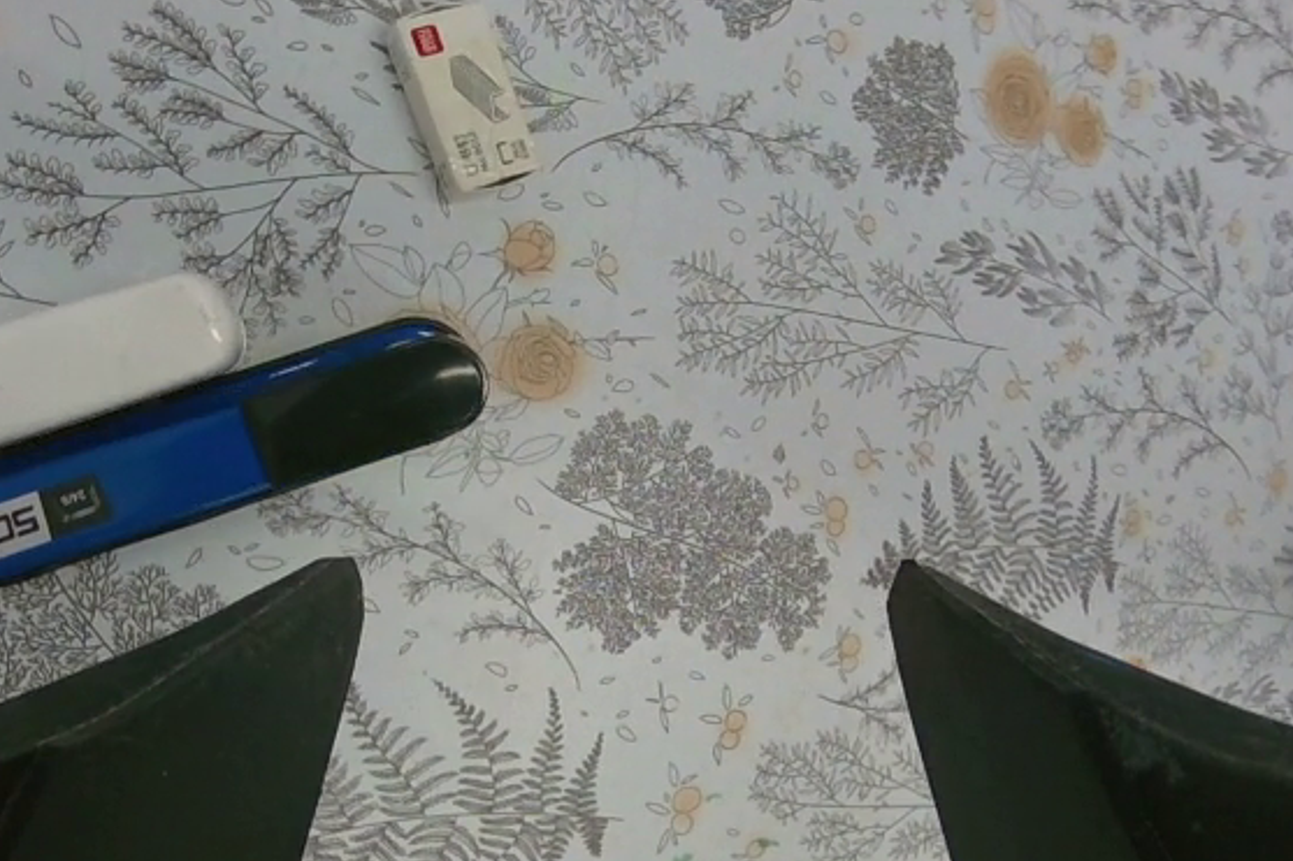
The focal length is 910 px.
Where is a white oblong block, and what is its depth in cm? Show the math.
Location: (61, 365)
Opposite edges: (49, 308), (83, 419)
Apparent size = √((83 − 49)² + (419 − 308)²) = 116 px
Physical size ≈ 2.8 cm
Distance = focal length × physical size ÷ apparent size = 910 × 2.8 ÷ 116 = 22.0 cm
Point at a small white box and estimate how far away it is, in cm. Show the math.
Location: (444, 47)
Opposite edges: (430, 7), (494, 186)
Apparent size = √((494 − 430)² + (186 − 7)²) = 190 px
Physical size ≈ 5.7 cm
Distance = focal length × physical size ÷ apparent size = 910 × 5.7 ÷ 190 = 27.3 cm
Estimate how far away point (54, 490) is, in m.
0.229
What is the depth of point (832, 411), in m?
0.373
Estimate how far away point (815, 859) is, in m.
0.392
